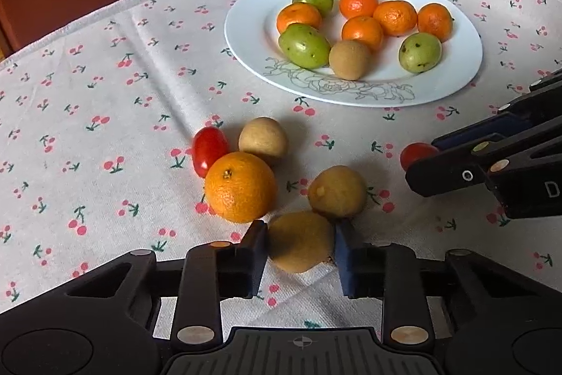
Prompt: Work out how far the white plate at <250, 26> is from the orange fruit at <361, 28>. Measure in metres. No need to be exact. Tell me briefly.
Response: distance from the white plate at <250, 26> to the orange fruit at <361, 28> is roughly 0.09m

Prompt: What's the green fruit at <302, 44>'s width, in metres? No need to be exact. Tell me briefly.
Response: For the green fruit at <302, 44>, the width is 0.04m.

